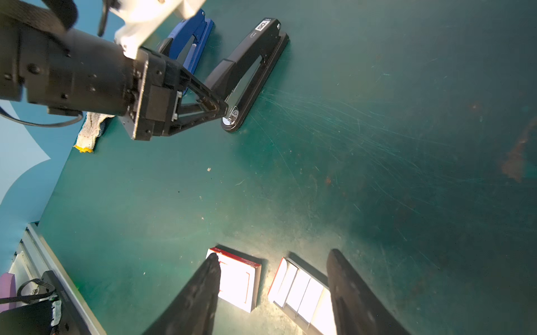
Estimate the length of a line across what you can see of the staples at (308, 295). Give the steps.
Real span: about 4.4 cm
Edges: (289, 317), (321, 282)
Apparent span = sqrt((321 - 289)^2 + (317 - 282)^2) = 47 px
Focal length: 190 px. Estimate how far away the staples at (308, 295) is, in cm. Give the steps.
Distance from the camera = focal length * real span / apparent span = 190 * 4.4 / 47 = 17.8 cm
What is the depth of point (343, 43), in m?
0.23
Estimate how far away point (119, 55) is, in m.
0.14
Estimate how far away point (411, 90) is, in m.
0.18
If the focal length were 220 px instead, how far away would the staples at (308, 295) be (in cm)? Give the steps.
Distance from the camera = focal length * real span / apparent span = 220 * 4.4 / 47 = 20.6 cm
